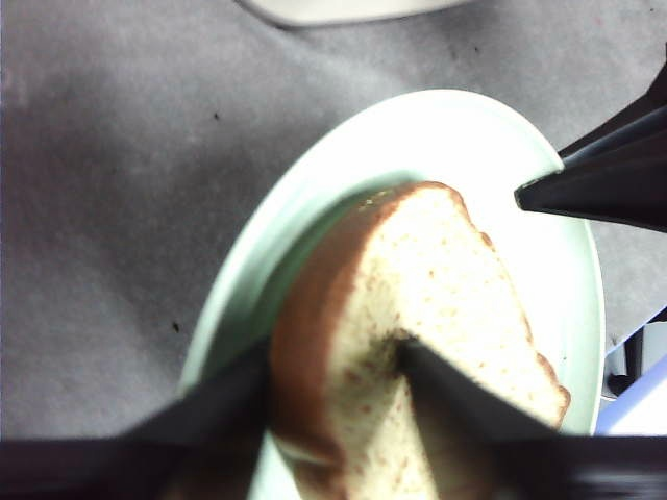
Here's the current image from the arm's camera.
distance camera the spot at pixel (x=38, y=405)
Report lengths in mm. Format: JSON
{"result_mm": 222}
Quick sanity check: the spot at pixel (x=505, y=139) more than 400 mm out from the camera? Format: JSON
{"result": false}
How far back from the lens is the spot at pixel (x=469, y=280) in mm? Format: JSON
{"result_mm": 150}
